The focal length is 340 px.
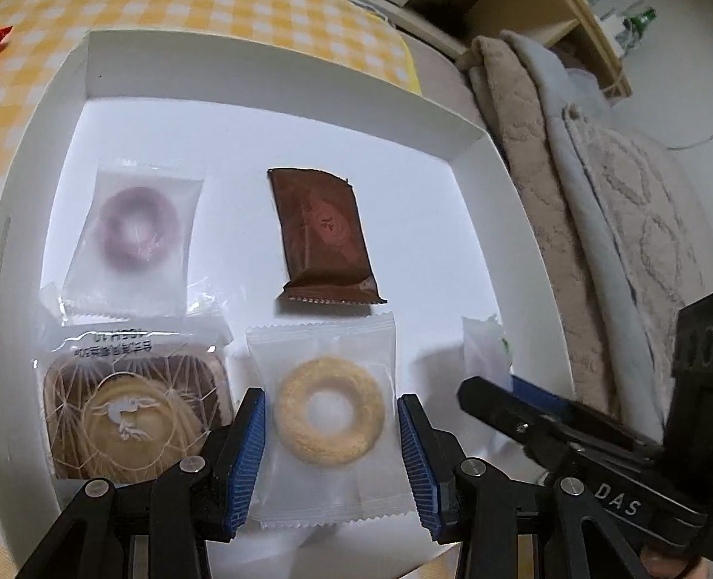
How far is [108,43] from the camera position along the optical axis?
10.1cm

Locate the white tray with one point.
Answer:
(27, 149)

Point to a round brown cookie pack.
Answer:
[132, 413]

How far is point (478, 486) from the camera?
0.062 meters

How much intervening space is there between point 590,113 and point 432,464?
19.20 inches

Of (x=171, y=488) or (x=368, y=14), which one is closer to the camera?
(x=171, y=488)

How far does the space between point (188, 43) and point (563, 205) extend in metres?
0.402

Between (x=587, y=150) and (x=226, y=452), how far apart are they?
1.506 feet

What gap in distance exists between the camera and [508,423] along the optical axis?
144 millimetres

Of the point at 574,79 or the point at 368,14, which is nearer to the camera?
the point at 368,14

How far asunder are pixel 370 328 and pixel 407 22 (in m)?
0.375

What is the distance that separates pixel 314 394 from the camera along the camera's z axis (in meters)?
0.104

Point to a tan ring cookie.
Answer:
(325, 416)

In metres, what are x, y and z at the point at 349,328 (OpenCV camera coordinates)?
(-0.002, 0.013, 0.119)

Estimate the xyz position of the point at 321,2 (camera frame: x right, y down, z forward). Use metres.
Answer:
(-0.020, -0.220, 0.199)

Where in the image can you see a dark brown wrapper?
[325,237]

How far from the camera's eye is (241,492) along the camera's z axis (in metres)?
0.068

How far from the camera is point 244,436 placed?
7.9 cm

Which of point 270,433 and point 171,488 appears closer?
point 171,488

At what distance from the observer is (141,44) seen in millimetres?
112

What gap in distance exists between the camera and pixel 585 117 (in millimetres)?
341
